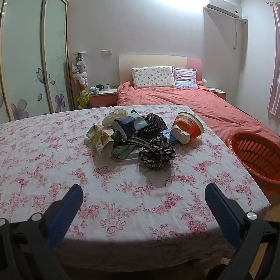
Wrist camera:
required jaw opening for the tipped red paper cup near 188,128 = 7.6 cm
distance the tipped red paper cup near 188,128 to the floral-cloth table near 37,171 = 38.5 cm
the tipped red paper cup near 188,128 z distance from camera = 36.1 cm
